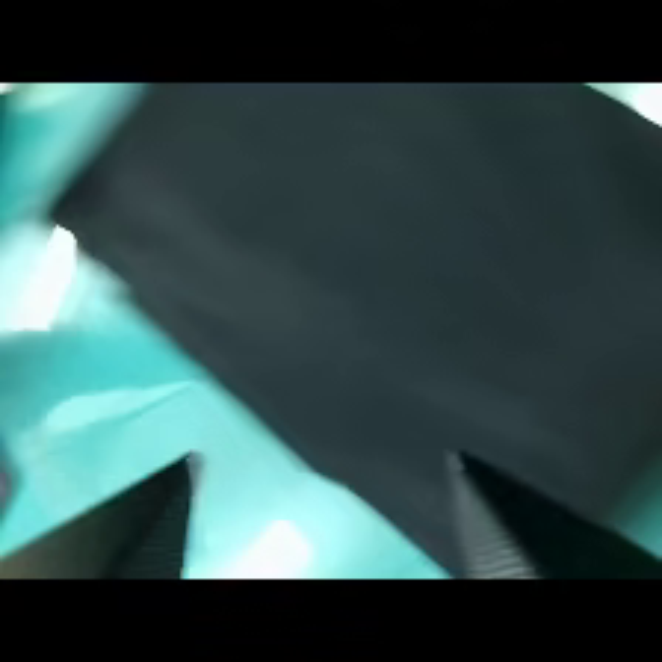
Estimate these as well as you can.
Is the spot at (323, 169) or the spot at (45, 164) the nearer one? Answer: The spot at (323, 169)
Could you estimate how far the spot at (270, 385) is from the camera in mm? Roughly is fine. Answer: 346 millimetres
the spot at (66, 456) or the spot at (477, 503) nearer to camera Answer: The spot at (477, 503)
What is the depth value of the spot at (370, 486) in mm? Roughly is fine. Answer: 314 millimetres
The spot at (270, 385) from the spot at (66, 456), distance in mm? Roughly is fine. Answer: 200 millimetres
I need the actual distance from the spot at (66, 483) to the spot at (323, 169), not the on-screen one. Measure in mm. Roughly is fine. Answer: 293 millimetres
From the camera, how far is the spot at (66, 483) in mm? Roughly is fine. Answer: 478 millimetres
